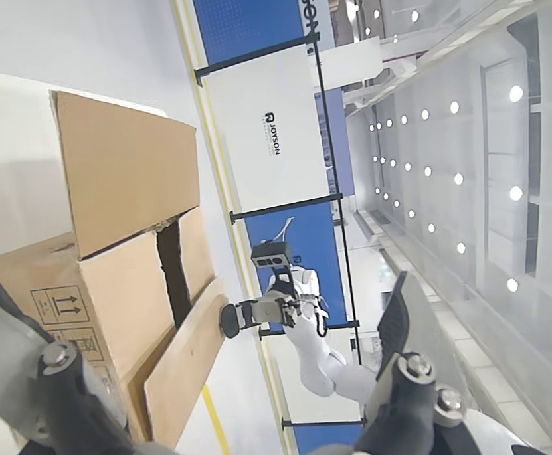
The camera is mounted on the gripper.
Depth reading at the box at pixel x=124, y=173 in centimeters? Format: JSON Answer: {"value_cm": 29}
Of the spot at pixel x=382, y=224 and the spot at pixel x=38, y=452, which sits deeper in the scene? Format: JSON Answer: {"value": "spot at pixel x=382, y=224"}
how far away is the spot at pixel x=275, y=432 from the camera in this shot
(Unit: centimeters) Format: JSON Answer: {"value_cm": 362}
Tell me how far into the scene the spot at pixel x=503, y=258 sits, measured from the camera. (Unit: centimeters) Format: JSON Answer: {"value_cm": 504}
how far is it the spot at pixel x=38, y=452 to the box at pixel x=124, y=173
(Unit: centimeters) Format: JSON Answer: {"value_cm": 26}
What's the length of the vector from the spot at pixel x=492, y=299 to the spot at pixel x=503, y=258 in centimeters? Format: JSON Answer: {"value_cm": 72}
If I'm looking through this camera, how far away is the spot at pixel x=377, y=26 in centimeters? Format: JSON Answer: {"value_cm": 601}
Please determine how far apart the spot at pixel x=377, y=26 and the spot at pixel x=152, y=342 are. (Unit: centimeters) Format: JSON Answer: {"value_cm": 701}
